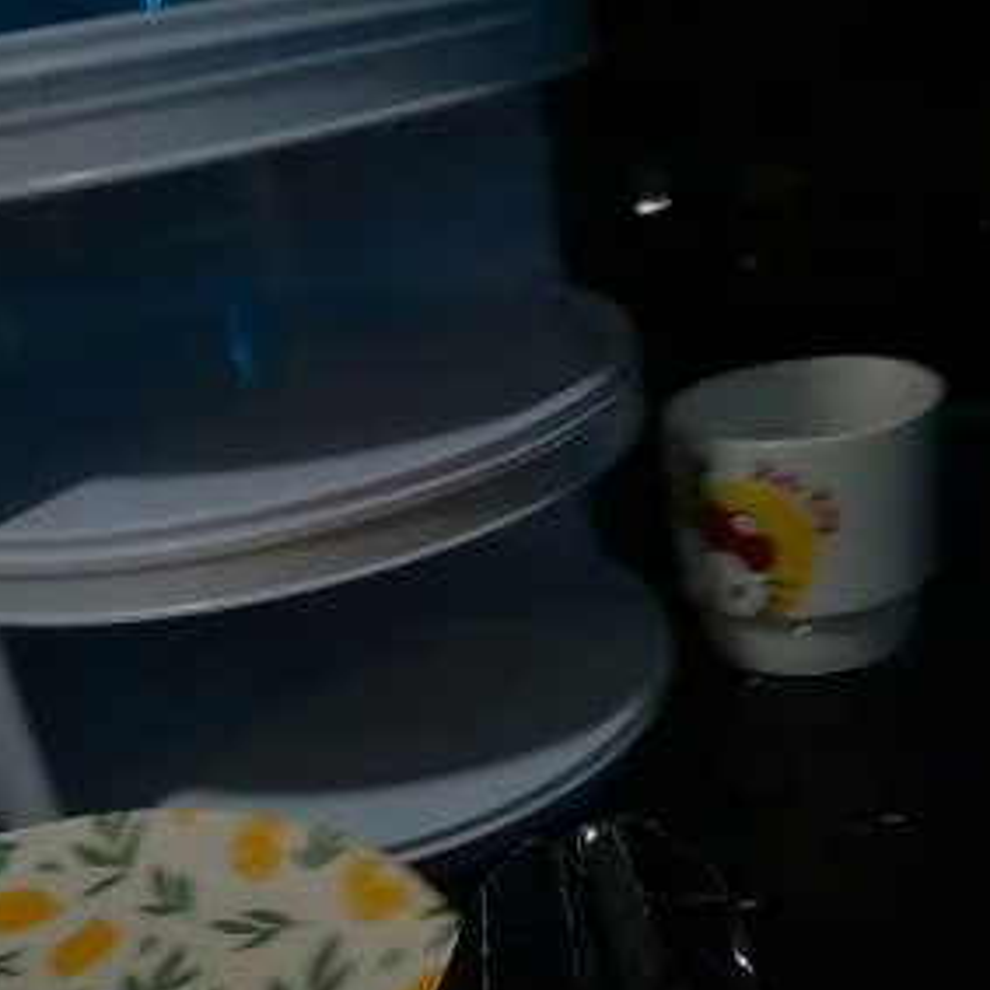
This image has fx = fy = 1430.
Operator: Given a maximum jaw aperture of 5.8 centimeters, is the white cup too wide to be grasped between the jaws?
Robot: yes
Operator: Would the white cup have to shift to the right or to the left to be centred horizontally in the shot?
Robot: left
